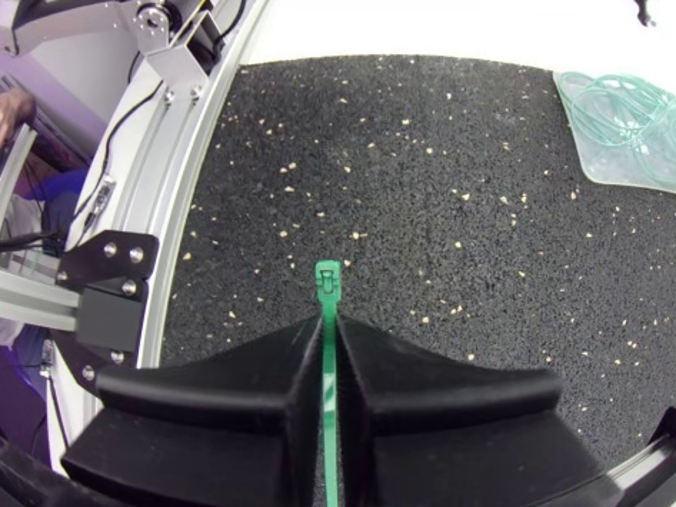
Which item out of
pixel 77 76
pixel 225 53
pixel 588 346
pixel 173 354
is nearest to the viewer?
pixel 588 346

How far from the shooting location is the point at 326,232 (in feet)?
0.815

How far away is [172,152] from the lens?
10.89 inches

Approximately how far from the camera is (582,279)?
0.201 m

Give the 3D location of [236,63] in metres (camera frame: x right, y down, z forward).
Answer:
(-0.120, -0.223, 0.323)

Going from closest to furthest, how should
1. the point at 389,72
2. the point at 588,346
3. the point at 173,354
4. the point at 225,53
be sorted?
the point at 588,346
the point at 173,354
the point at 389,72
the point at 225,53

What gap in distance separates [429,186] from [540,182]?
98 millimetres

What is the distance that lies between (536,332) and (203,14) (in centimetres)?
42.4

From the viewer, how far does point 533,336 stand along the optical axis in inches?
7.83

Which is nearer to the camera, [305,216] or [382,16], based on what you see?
[305,216]

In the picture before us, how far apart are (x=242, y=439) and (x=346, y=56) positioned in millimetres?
354

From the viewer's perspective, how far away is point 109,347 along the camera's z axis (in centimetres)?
19.8

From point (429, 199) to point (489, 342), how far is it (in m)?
0.116

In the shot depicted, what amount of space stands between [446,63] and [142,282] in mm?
351

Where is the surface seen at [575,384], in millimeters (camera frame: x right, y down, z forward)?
(178, 101, 181)

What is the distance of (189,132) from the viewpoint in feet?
0.916

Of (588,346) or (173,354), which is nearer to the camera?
(588,346)

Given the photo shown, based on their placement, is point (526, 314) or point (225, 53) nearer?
point (526, 314)

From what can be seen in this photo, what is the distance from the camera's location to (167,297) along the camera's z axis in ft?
0.846

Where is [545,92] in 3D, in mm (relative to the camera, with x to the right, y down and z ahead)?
(210, -159, 248)

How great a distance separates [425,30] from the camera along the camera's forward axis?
0.303 meters

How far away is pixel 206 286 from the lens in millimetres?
254

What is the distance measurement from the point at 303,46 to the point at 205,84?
12.5 centimetres
